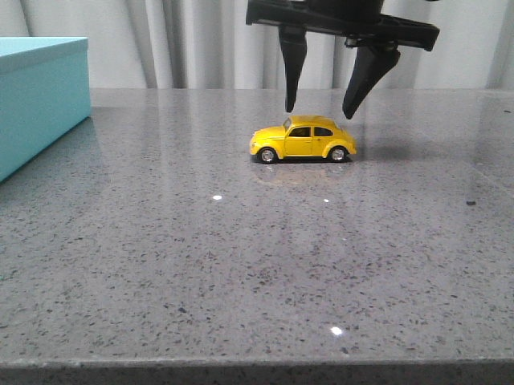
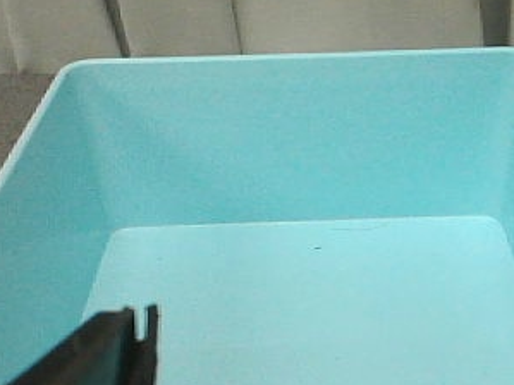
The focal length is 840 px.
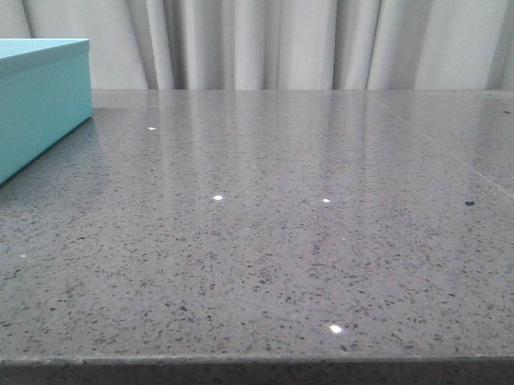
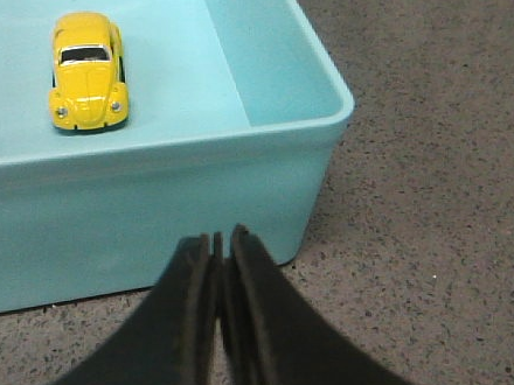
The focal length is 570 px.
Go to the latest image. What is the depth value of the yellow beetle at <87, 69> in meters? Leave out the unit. 0.329
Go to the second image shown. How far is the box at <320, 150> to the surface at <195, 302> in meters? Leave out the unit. 0.103
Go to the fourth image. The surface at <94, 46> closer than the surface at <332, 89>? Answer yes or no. no
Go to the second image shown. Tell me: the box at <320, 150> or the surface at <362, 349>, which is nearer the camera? surface at <362, 349>
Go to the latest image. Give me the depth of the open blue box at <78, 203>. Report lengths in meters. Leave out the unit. 0.210
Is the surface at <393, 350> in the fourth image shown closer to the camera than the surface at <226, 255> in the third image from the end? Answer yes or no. yes
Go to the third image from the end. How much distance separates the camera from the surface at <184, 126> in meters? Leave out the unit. 0.447
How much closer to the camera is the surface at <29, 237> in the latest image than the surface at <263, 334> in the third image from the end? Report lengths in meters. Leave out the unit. 0.184
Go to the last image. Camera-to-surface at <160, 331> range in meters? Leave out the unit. 0.081
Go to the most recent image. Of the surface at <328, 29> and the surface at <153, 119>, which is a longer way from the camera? surface at <328, 29>
